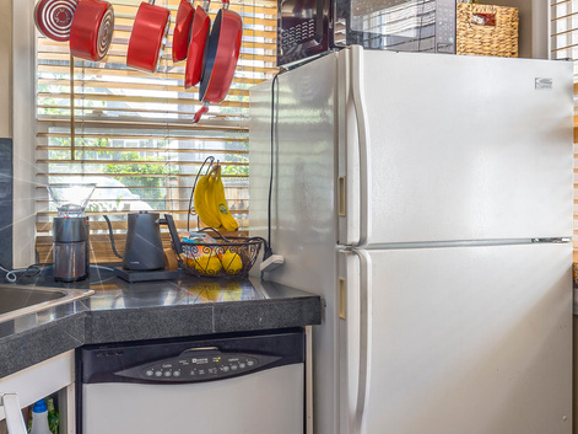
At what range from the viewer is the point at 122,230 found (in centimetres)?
220

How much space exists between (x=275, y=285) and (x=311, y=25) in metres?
0.80

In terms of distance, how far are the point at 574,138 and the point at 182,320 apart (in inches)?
50.3

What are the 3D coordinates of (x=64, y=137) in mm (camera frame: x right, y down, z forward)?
(-764, -271, 2100)

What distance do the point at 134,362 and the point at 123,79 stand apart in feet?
3.46

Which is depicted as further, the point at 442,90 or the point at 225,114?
the point at 225,114

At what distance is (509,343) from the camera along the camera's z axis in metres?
1.86

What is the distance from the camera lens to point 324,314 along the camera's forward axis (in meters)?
1.78

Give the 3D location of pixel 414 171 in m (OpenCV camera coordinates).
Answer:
(0.31, -0.12, 1.74)

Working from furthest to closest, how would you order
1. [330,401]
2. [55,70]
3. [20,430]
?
1. [55,70]
2. [330,401]
3. [20,430]

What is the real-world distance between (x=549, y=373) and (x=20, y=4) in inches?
76.3

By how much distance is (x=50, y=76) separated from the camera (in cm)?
207

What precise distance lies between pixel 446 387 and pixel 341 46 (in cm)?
96

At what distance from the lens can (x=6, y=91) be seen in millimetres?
1983

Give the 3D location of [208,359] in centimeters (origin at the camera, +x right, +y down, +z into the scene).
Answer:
(-21, 37, 167)

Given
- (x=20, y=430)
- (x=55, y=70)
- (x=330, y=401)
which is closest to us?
(x=20, y=430)

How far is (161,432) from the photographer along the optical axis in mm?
1613

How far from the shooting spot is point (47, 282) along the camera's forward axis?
6.35ft

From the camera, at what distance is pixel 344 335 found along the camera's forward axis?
1.70m

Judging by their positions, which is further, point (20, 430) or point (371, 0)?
point (371, 0)

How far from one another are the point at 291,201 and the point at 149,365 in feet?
2.23

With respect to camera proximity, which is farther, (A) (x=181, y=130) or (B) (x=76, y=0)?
(A) (x=181, y=130)

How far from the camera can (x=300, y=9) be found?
6.61 feet
